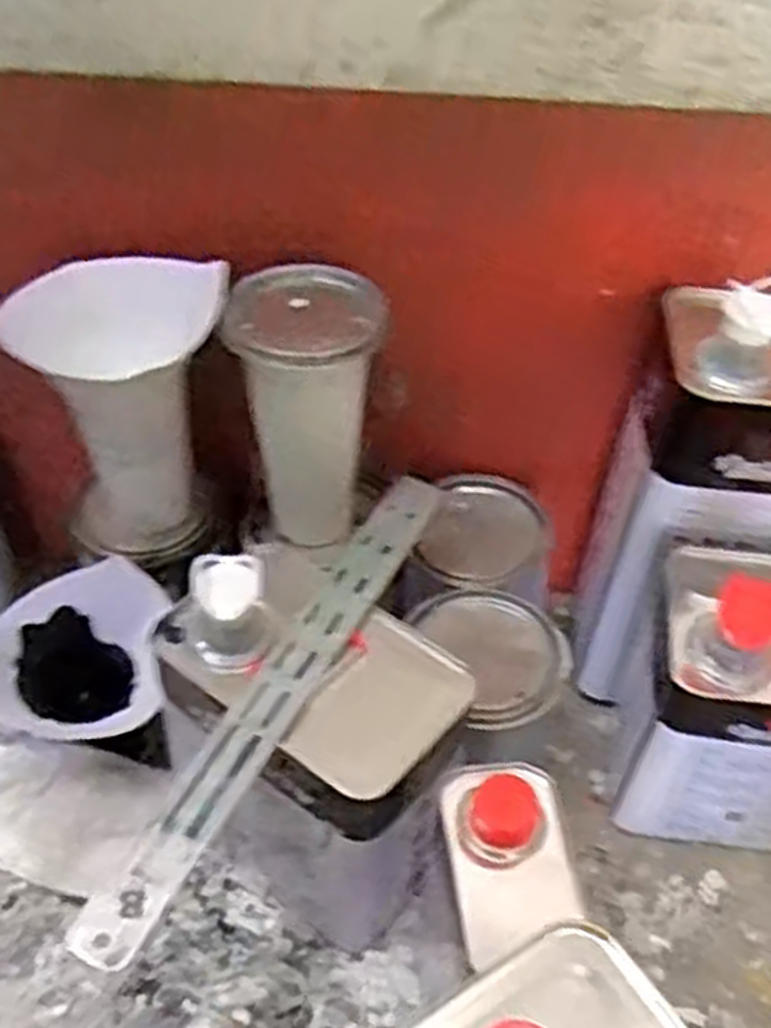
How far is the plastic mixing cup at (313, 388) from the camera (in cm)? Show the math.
Opposite edges: (329, 264), (284, 542)
True size ≈ 18.1 cm
Apparent size = √((329 - 284)² + (542 - 264)²) = 282 px
Focal length ≈ 1040 px
Depth = focal length · true size / apparent size = 1040 · 18.1 / 282 = 66.8 cm
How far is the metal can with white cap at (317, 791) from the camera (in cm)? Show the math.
Opposite edges: (156, 630), (432, 860)
True size ≈ 21.5 cm
Apparent size = √((432 - 156)² + (860 - 630)²) = 359 px
Depth = focal length · true size / apparent size = 1040 · 21.5 / 359 = 62.3 cm
